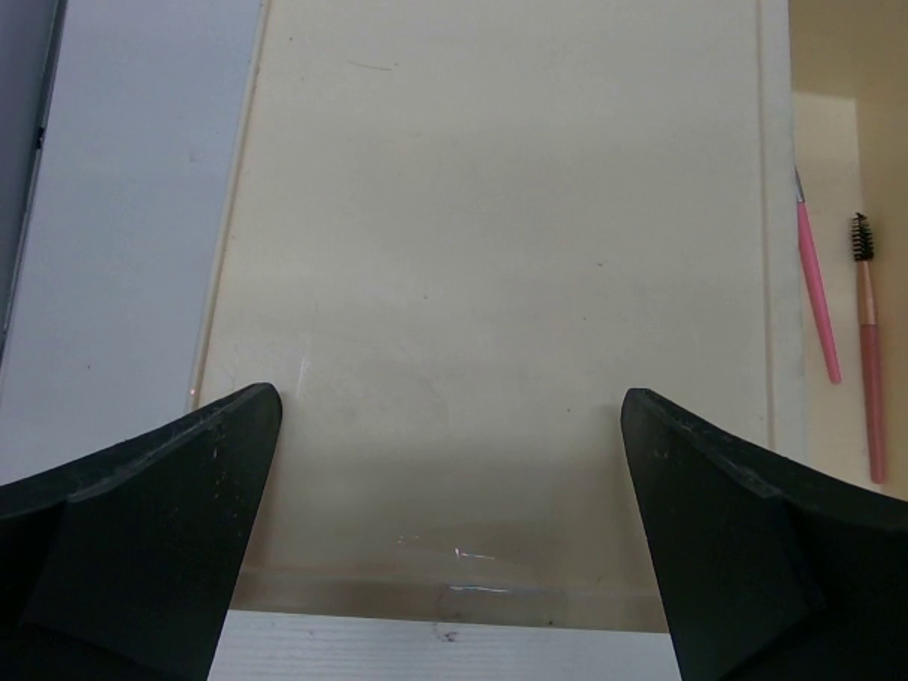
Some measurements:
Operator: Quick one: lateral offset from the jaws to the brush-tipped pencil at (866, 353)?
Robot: For the brush-tipped pencil at (866, 353): 175 mm to the right.
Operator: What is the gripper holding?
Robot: The gripper isn't holding anything; its black fingers are open with nothing between them.
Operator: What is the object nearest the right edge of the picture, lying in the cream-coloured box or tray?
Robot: It is a small brush with a pinkish handle and dark spiral bristles.
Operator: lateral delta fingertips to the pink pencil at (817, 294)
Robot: Should be 154 mm to the right.
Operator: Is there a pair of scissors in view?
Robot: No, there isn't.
